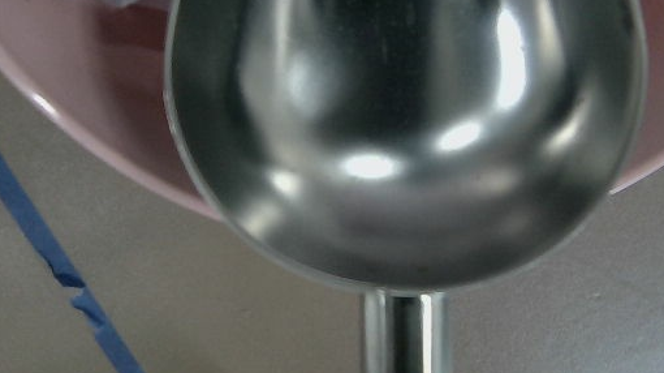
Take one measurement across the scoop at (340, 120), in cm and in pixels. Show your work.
Real span ≈ 10.5 cm
Edges: (171, 122), (638, 118)
Span in the image = √((638 - 171)² + (122 - 118)²) = 467 px
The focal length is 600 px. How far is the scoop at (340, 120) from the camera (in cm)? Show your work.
Depth = focal length · real span / span in the image = 600 · 10.5 / 467 = 13.5 cm
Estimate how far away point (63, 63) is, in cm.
13.1
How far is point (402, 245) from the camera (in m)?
0.12
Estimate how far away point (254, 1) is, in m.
0.14
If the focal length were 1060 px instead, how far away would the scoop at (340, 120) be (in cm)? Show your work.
Depth = focal length · real span / span in the image = 1060 · 10.5 / 467 = 23.8 cm
